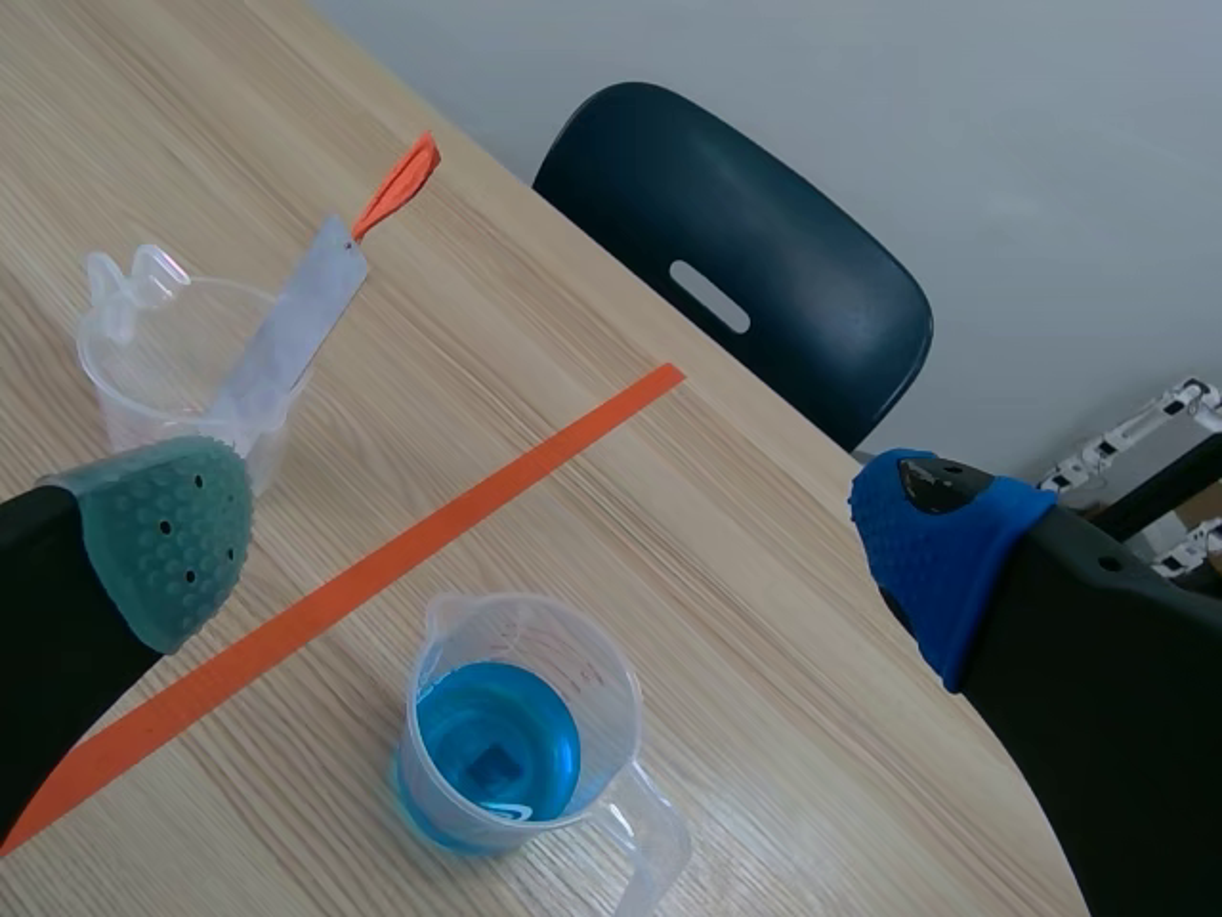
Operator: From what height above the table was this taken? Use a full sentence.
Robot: The camera is 14.2 in above the table.
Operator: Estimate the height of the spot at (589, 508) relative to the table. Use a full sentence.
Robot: The spot at (589, 508) is 0.0 in above the table.
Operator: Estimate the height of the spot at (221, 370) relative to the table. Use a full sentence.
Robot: Measured up from the table, the spot at (221, 370) is at 1.3 in.
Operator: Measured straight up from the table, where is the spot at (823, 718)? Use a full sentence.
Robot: The spot at (823, 718) is 0.0 in above the table.
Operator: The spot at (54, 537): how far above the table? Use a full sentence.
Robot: Relative to the table, the height of the spot at (54, 537) is 11.0 in.
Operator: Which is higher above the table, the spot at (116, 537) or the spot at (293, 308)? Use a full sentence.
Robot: The one that's higher is the spot at (116, 537).
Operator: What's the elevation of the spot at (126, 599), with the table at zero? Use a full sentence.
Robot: Relative to the table, the height of the spot at (126, 599) is 10.5 in.
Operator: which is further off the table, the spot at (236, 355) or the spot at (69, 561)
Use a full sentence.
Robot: Of the spot at (236, 355) and the spot at (69, 561), the spot at (69, 561) is higher.
